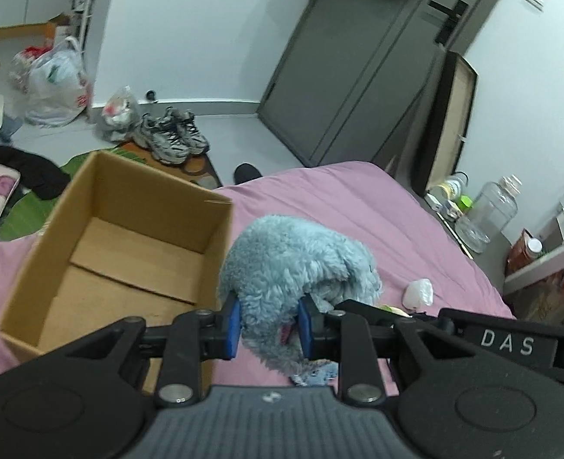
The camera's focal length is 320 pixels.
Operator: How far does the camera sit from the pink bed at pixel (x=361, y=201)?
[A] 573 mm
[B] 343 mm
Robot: [A] 573 mm
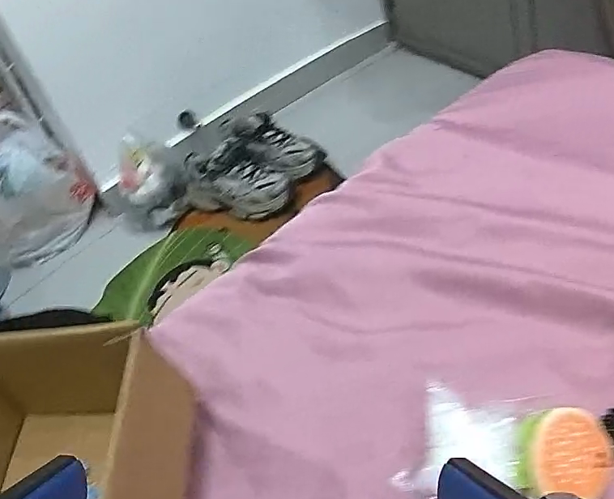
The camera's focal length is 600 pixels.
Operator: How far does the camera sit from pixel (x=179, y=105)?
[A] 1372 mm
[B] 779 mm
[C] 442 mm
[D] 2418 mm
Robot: [A] 1372 mm
